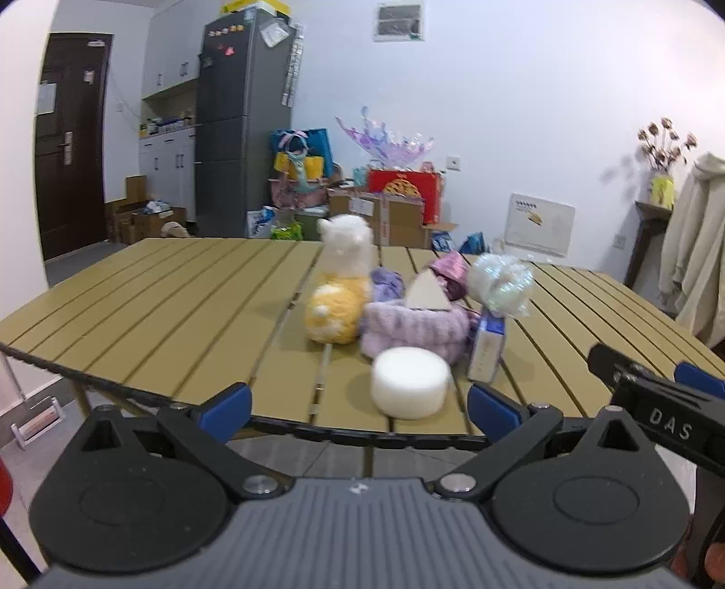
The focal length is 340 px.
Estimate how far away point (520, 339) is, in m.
0.382
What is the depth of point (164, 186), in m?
2.747
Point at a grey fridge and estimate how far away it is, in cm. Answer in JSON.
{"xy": [243, 74], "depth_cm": 177.8}
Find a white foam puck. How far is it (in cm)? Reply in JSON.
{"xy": [411, 379], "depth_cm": 25.1}
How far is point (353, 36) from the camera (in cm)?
192.2
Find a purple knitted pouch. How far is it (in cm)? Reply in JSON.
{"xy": [393, 325], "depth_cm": 30.7}
